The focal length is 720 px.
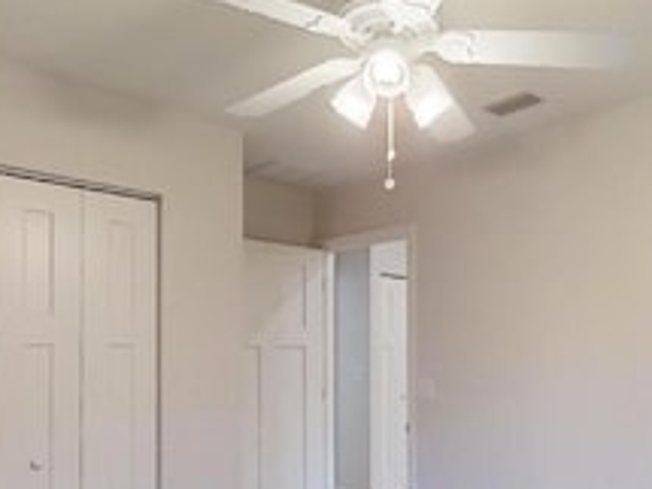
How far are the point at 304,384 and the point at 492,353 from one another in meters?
1.40

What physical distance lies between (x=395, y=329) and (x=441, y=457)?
94.8 inches

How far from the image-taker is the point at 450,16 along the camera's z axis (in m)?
2.19

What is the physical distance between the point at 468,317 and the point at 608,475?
3.33ft

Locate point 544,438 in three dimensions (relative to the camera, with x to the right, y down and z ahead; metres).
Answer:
(0.97, 0.86, 2.97)

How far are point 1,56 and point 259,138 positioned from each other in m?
1.10

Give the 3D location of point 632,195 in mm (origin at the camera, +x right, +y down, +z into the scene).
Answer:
(1221, -185, 2720)

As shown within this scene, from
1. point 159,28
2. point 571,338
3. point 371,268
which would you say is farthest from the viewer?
point 371,268

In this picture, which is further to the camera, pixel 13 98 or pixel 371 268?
pixel 371 268

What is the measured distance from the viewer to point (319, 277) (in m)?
4.39

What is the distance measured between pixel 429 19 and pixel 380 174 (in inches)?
92.6

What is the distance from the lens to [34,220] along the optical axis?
2794mm

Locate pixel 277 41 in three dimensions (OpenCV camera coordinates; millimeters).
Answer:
(-120, -627, 2475)

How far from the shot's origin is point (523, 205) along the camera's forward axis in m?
3.17

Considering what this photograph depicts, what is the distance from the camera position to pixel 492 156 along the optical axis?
3340mm

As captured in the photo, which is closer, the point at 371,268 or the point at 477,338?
the point at 477,338

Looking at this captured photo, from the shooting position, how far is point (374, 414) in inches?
219

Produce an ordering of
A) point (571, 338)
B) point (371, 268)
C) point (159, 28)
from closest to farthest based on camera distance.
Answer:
point (159, 28)
point (571, 338)
point (371, 268)

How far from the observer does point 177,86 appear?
292 centimetres

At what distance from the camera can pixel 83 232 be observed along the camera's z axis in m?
2.90

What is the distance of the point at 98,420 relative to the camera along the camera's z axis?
9.29ft

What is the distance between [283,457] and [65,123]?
2.17 m
